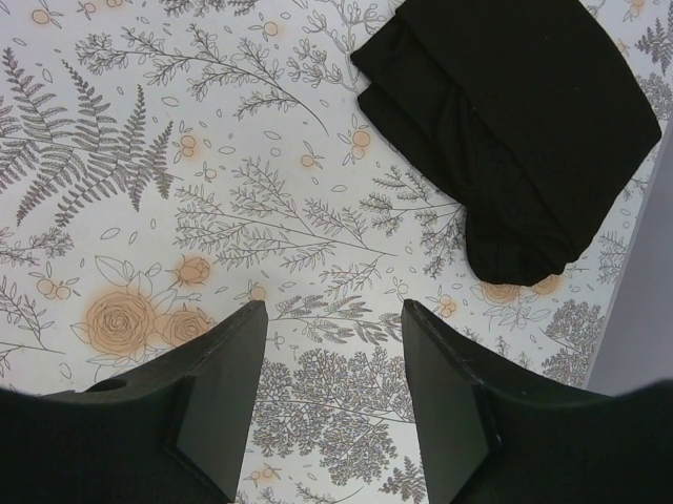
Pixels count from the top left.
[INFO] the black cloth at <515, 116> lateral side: right
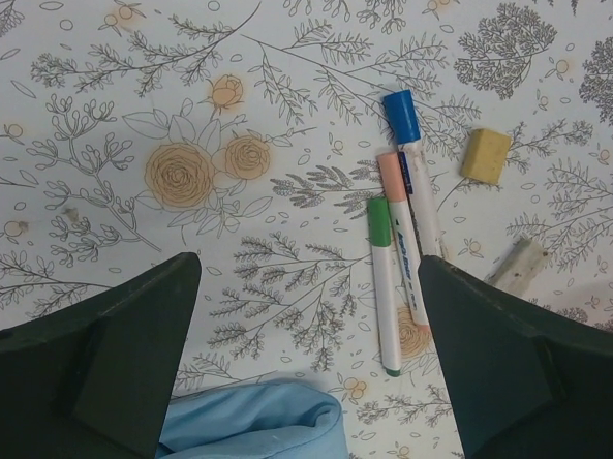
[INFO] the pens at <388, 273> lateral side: right
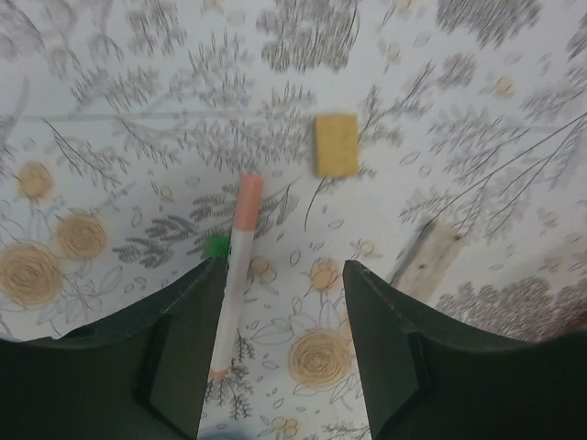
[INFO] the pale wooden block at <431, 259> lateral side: right
